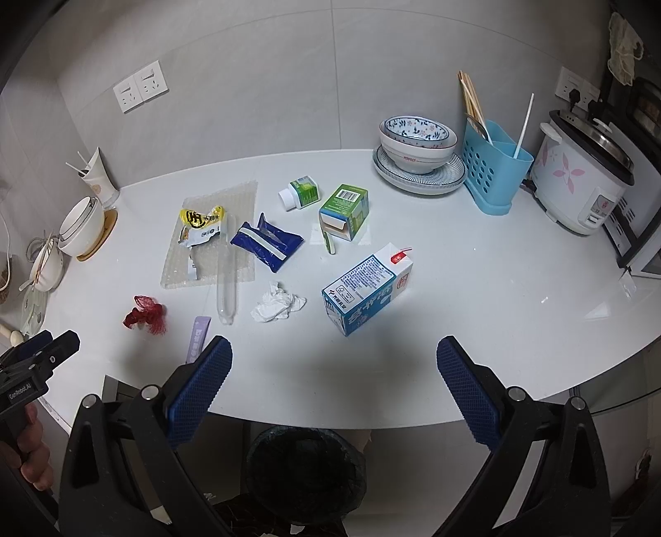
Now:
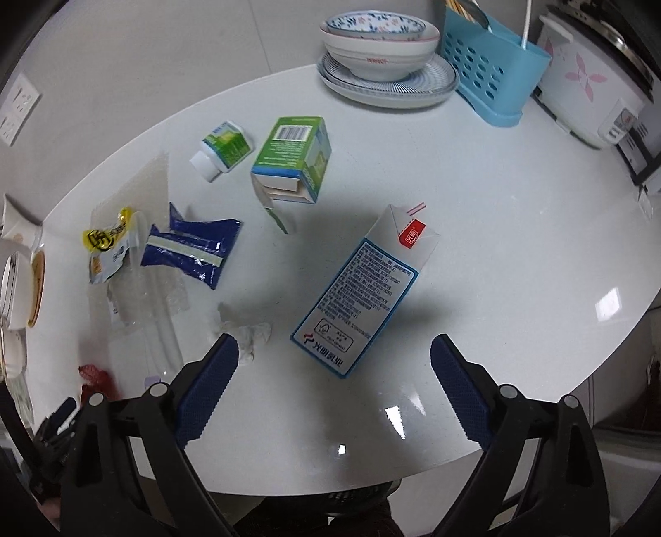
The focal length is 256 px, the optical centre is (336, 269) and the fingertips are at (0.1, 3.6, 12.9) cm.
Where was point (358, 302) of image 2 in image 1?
[362, 282]
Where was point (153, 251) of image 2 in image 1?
[241, 237]
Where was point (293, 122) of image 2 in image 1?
[349, 189]
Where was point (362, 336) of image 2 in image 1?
[359, 298]
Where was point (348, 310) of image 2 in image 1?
[356, 284]
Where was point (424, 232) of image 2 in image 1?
[404, 258]
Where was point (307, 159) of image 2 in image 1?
[353, 212]
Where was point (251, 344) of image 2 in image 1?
[290, 308]
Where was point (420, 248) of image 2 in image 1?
[400, 265]
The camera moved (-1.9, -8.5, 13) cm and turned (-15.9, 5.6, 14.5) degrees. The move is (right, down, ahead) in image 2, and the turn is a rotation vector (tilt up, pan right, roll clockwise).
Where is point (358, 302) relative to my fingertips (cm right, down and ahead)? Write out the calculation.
Same point in image 1: (362, 282)
Lens distortion: small
With the camera's turn undone = (362, 282) rotated by (15.9, -5.6, -14.5) degrees = (331, 207)
Parallax in y = 207 - 302 = -95 px
Pixels from centre = 207 - 269 = -62 px
Depth = (focal length * move down - pixels from centre * move ahead) / parallax = (256 * (-8.5) - (-62) * 13) / (-95) = (-2176 - (-806)) / (-95) = -1370 / (-95) = 14.4 cm
Right of the camera = (x - centre x) * depth / focal length = (358 - 336) * 14.4 / 256 = 1.2 cm
Down from the camera = (y - centre y) * depth / focal length = (302 - 269) * 14.4 / 256 = 1.9 cm
From the fingertips = (right, down, depth) - fingertips = (1.2, 1.9, 14.4) - (0.1, 3.6, 12.9) = (1.1, -1.7, 1.5) cm
Between the fingers? no
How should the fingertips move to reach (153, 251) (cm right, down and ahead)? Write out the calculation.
Same point in image 1: (241, 237)
Lens distortion: noticeable, but triangulation still works here
With the camera's turn undone = (241, 237) rotated by (15.9, -5.6, -14.5) degrees = (189, 190)
Parallax in y = 190 - 251 = -61 px
Pixels from centre = 190 - 269 = -79 px
Depth = (focal length * move down - pixels from centre * move ahead) / parallax = (256 * (-8.5) - (-79) * 13) / (-61) = (-2176 - (-1027)) / (-61) = -1149 / (-61) = 18.8 cm
Right of the camera ~ -16.7 cm
Down from the camera ~ -1.6 cm
From the fingertips = (right, down, depth) - fingertips = (-16.7, -1.6, 18.8) - (0.1, 3.6, 12.9) = (-16.8, -5.2, 5.9) cm
Between the fingers? no
